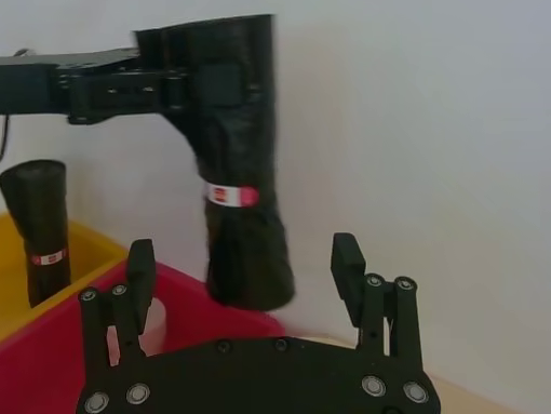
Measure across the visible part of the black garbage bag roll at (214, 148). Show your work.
Actual size: about 14.7 cm
Opposite edges: (203, 21), (229, 304)
Size in the image = sqrt((229 - 203)^2 + (304 - 21)^2) = 284 px
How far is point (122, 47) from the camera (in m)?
0.398
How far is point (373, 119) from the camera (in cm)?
30.0
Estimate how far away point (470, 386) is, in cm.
30.7
